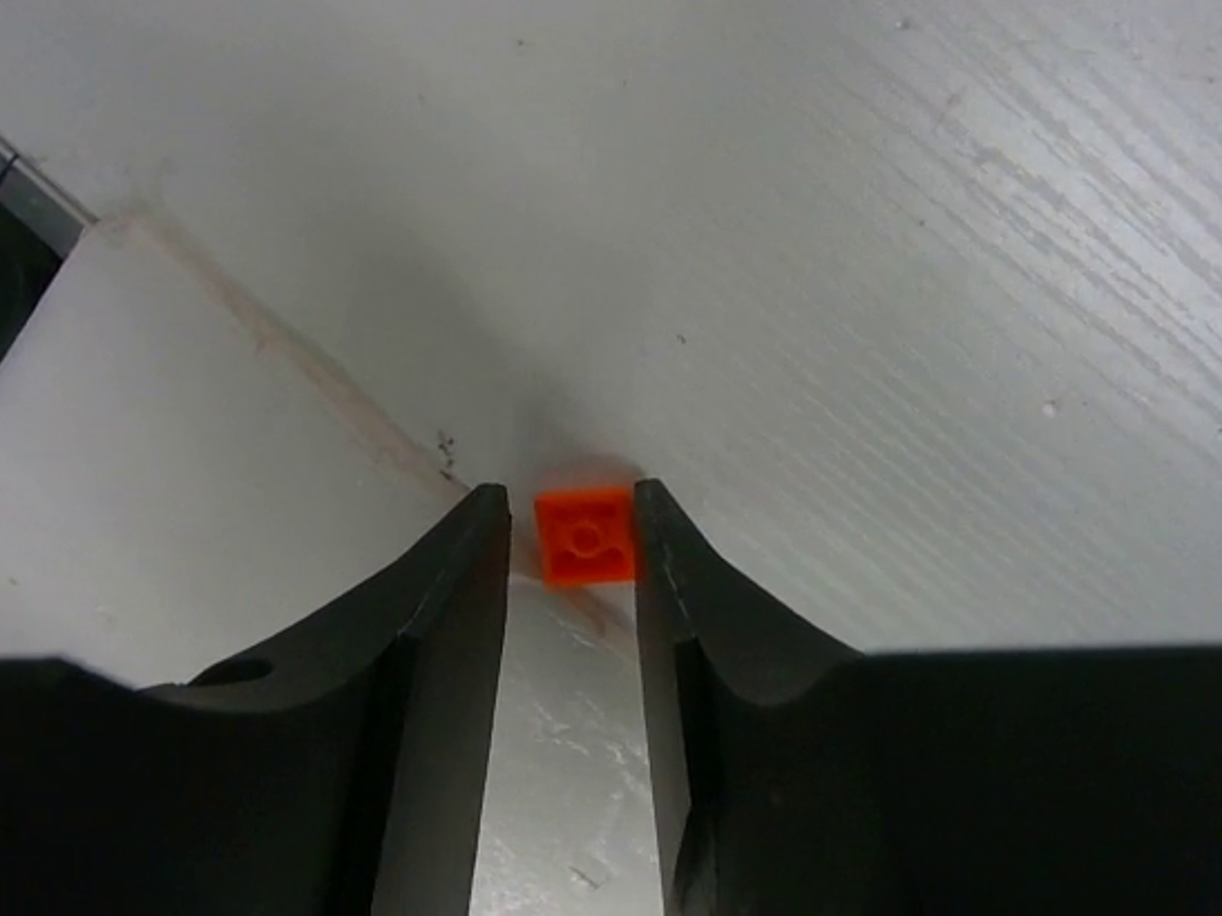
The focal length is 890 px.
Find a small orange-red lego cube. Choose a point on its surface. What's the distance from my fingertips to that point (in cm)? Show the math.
Where the fingertips would meet: at (570, 500), depth ≈ 14.9 cm
Small orange-red lego cube: at (584, 523), depth ≈ 14.8 cm
Ahead = object depth − fingertip depth = 14.8 − 14.9 = -0.1 cm
Right of the fingertips ≈ 0.2 cm
Down from the fingertips ≈ 0.4 cm
Total distance = √(ahead² + right² + down²) = √((-0.1)² + 0.2² + 0.4²) = 0.5 cm
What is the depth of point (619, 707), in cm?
15.7
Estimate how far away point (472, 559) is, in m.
0.11
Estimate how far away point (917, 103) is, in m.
0.14
